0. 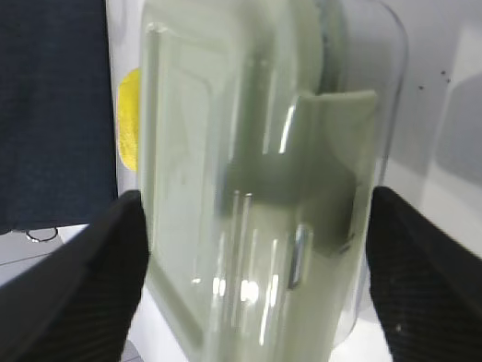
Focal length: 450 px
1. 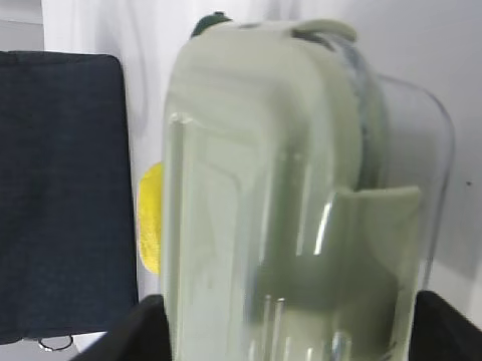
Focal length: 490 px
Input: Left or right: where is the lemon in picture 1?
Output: Left
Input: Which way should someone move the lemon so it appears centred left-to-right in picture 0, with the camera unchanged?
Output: Right
